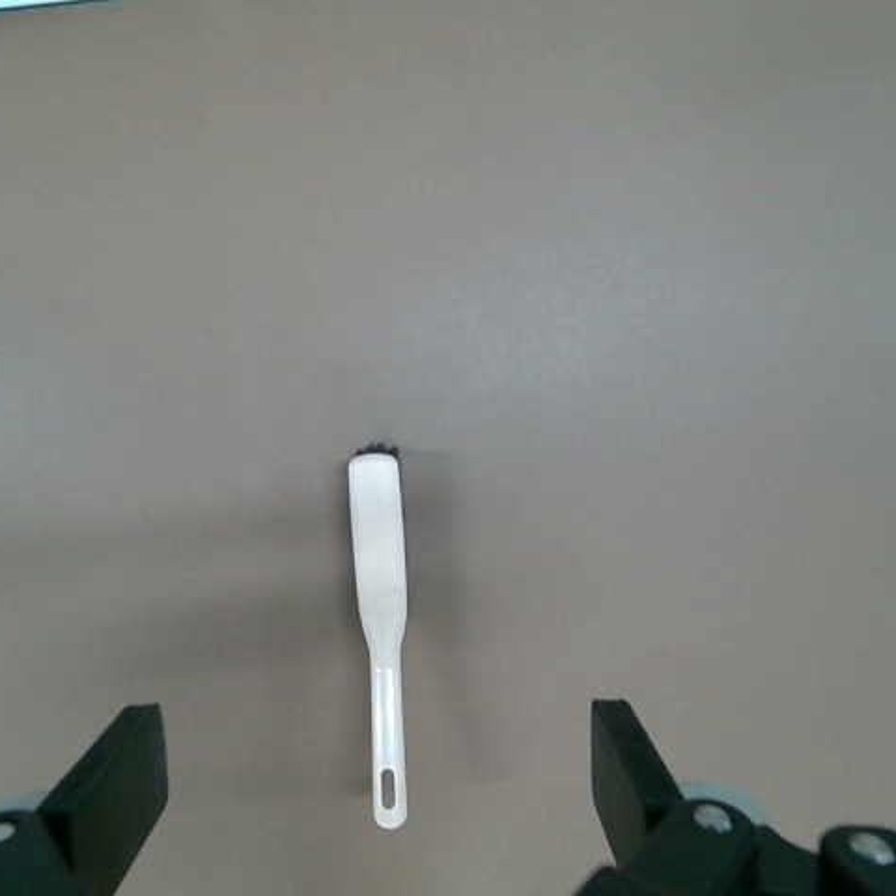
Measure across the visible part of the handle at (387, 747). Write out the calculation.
Actual span ≈ 12.0 cm
Edges: (384, 666), (391, 828)
Span in pixels = sqrt((391 - 384)^2 + (828 - 666)^2) = 162 px
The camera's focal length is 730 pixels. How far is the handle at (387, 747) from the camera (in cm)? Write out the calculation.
Distance from the camera = focal length * actual span / span in pixels = 730 * 12.0 / 162 = 54.1 cm
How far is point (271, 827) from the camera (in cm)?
61.9
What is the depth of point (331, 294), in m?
0.586
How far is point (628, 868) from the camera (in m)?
0.087
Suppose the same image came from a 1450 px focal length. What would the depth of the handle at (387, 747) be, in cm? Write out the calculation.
Distance from the camera = focal length * actual span / span in pixels = 1450 * 12.0 / 162 = 107.4 cm
